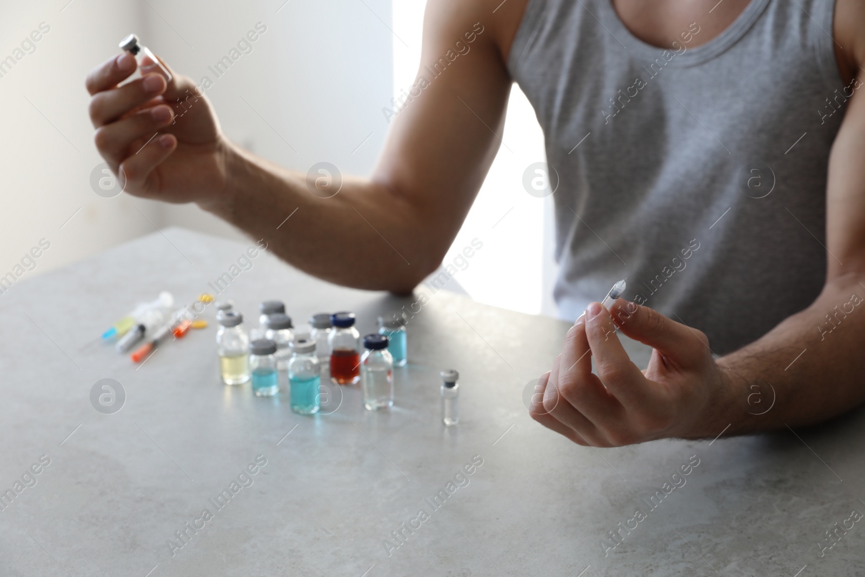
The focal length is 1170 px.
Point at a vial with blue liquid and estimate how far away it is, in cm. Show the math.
Position in the image: (305, 377)
Edge pixels: (303, 338), (305, 413)
Span in pixels = √((305 − 303)² + (413 − 338)²) = 75 px
Actual span ≈ 5.8 cm
Depth = focal length × actual span ÷ span in pixels = 1170 × 5.8 ÷ 75 = 90.5 cm
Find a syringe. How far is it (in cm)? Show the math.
Position in the image: (170, 329)
Edge pixels: (132, 360), (211, 296)
Span in pixels = √((211 − 132)² + (360 − 296)²) = 102 px
Actual span ≈ 8.8 cm
Depth = focal length × actual span ÷ span in pixels = 1170 × 8.8 ÷ 102 = 100.9 cm
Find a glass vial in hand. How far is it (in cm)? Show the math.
Position in the image: (144, 58)
Edge pixels: (124, 38), (170, 81)
Span in pixels = √((170 − 124)² + (81 − 38)²) = 63 px
Actual span ≈ 4.8 cm
Depth = focal length × actual span ÷ span in pixels = 1170 × 4.8 ÷ 63 = 89.1 cm
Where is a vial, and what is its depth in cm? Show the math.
Position in the image: (376, 373)
Edge pixels: (376, 335), (378, 409)
Span in pixels = √((378 − 376)² + (409 − 335)²) = 74 px
Actual span ≈ 5.8 cm
Depth = focal length × actual span ÷ span in pixels = 1170 × 5.8 ÷ 74 = 91.7 cm
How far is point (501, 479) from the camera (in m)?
0.812
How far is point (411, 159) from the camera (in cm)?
109.8
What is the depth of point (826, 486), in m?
0.803
